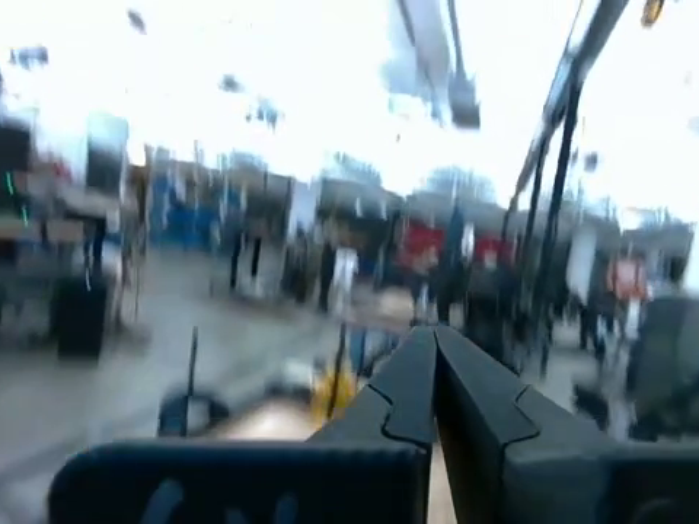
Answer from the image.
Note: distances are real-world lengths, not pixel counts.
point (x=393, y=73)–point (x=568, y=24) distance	156 cm
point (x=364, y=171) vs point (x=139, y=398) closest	point (x=139, y=398)
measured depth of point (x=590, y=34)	309 cm
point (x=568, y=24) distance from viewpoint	375 cm
